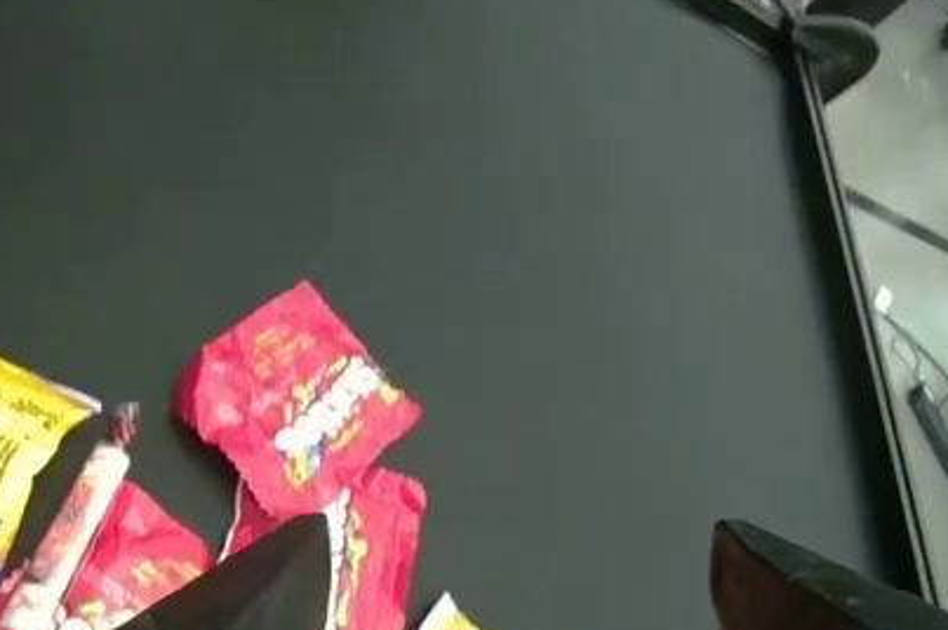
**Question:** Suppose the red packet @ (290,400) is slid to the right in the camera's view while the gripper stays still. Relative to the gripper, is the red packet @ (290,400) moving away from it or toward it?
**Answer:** Toward it.

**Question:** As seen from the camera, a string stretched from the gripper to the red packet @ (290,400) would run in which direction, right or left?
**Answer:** Left.

